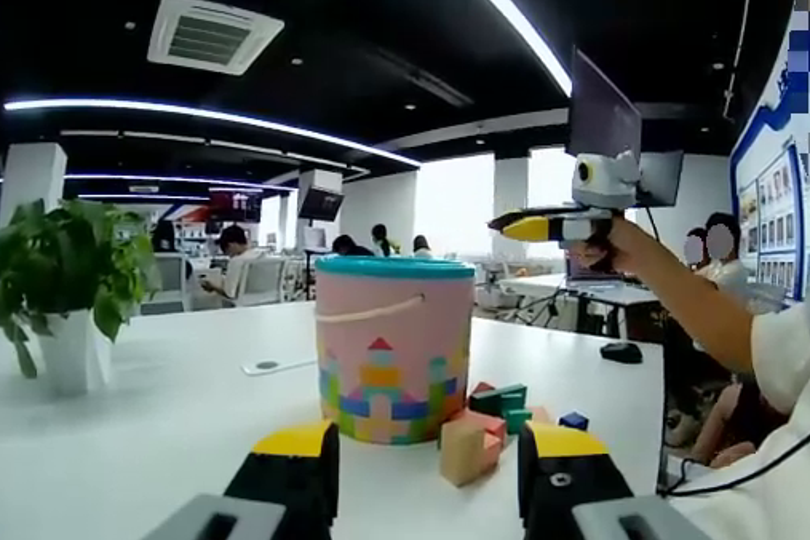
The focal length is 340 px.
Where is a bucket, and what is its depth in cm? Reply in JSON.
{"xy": [392, 315], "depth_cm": 33.2}
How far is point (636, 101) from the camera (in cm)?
293.1
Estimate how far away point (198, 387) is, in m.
0.422
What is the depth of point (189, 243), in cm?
510.4
